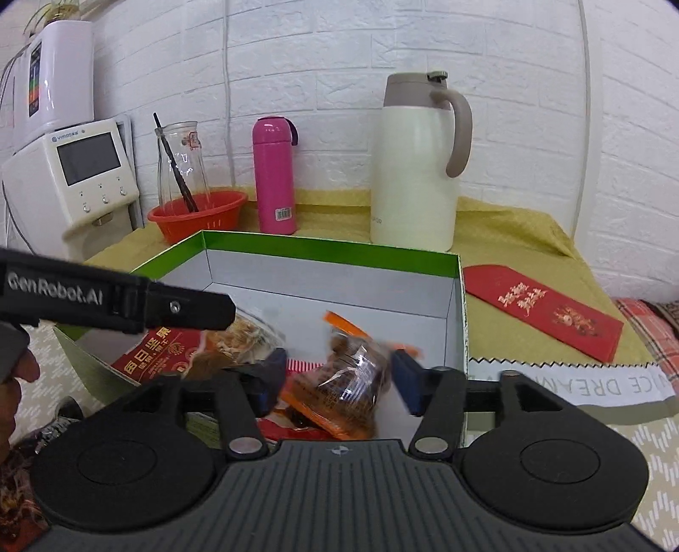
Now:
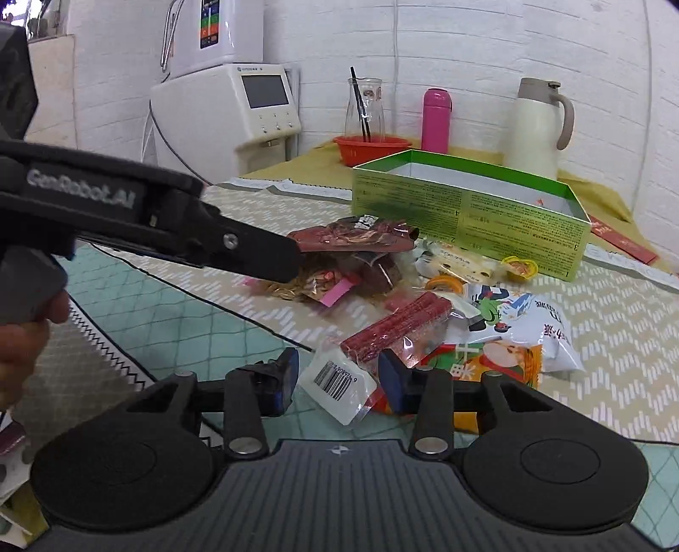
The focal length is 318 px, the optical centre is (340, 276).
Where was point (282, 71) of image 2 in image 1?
[114, 126]
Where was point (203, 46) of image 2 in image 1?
[30, 113]
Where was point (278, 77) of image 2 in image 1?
[108, 135]
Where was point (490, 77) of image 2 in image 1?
[350, 84]
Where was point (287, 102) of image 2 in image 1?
[118, 164]
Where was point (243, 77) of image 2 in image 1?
[59, 148]
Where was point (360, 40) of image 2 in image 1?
[189, 70]
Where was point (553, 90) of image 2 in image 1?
[437, 85]
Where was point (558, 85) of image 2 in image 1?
[445, 76]
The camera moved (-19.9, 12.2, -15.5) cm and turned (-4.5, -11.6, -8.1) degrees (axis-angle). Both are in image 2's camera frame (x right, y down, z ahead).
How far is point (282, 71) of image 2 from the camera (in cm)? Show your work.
Same point in image 1: (114, 126)
Lens distortion: too large to triangulate
Estimated depth ~ 76.8 cm
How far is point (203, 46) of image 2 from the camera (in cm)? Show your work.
Same point in image 1: (30, 113)
Lens distortion: too large to triangulate
Estimated depth ~ 63.5 cm
